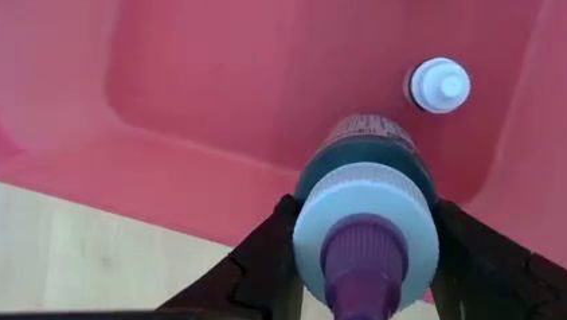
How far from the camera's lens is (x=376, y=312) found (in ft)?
0.203

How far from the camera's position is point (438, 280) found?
0.296 ft

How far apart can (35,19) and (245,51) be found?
0.092 metres

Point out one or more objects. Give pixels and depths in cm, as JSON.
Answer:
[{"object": "food coloring bottle", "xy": [366, 182], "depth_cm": 7.8}]

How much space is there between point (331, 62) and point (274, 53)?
0.023 meters

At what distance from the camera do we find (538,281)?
62mm

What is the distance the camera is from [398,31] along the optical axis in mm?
164

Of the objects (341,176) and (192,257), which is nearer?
(341,176)

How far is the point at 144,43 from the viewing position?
0.600 feet

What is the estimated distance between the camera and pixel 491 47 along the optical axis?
159 millimetres

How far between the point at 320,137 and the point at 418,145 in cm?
3.9

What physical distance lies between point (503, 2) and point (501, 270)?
128 millimetres

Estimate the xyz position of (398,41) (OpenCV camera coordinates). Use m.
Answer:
(0.045, -0.046, 0.165)

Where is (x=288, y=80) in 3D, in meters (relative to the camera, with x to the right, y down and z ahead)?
(0.002, -0.032, 0.175)

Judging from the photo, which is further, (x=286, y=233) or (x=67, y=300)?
(x=67, y=300)

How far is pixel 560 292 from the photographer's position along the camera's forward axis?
59mm

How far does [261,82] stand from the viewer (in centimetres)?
17.7

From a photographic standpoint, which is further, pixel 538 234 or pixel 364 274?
pixel 538 234
